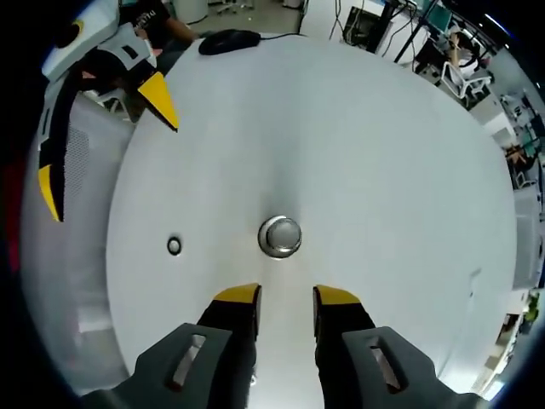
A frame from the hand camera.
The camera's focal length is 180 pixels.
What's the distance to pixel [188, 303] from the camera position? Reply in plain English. 5.6 inches from the camera.
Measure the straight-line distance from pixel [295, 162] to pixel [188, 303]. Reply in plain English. Around 7.0 inches.
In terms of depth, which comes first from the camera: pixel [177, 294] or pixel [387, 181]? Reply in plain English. Looks like pixel [177, 294].
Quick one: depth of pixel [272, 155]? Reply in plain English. 6.9 inches.
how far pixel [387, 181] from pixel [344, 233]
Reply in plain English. Estimated: 3.2 inches.
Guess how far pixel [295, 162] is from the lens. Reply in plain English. It's roughly 6.9 inches from the lens.
